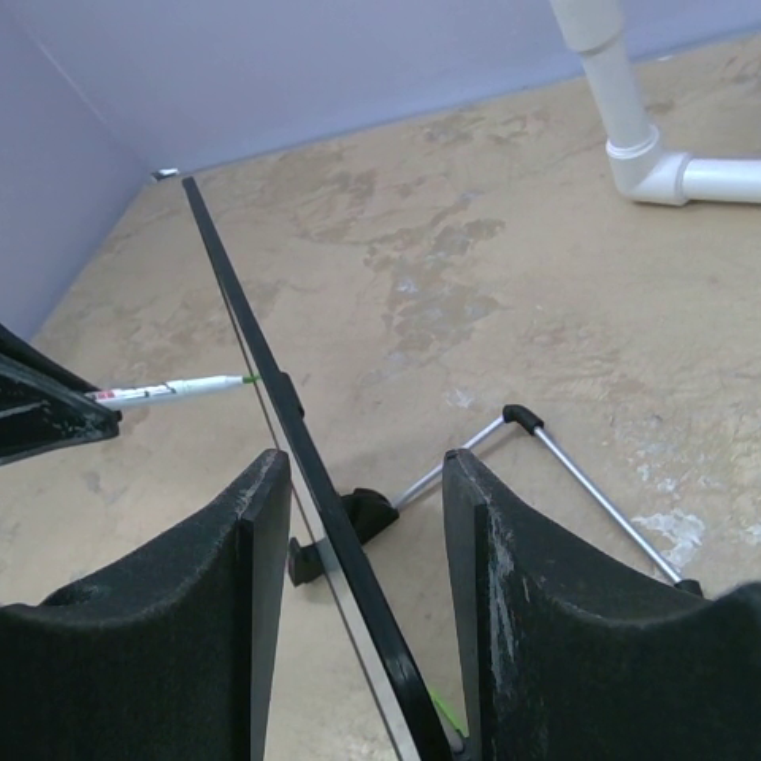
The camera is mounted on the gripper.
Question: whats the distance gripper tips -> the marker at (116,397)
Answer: The marker at (116,397) is 22.8 centimeters away.

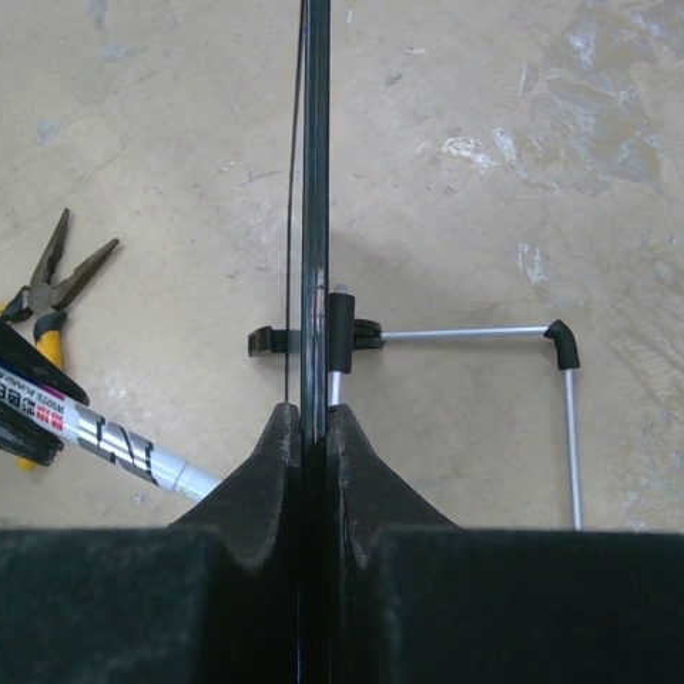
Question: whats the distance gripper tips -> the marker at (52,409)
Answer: The marker at (52,409) is 7.2 centimeters away.

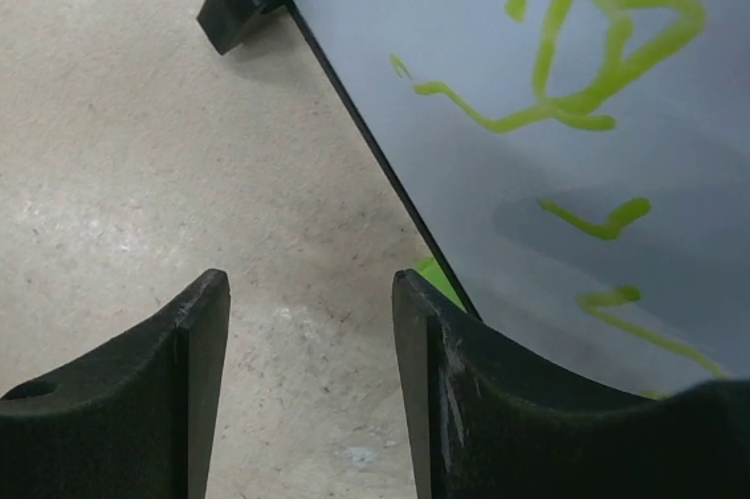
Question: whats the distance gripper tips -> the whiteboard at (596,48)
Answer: The whiteboard at (596,48) is 10.0 centimeters away.

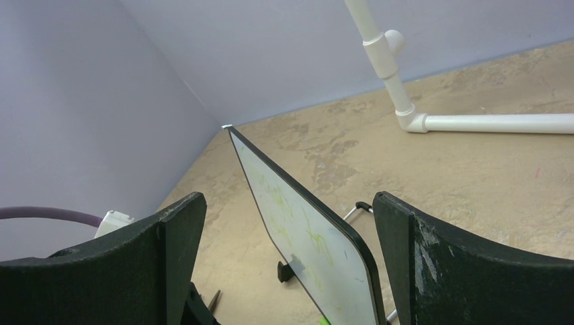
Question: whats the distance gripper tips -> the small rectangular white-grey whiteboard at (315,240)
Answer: The small rectangular white-grey whiteboard at (315,240) is 9.7 centimeters away.

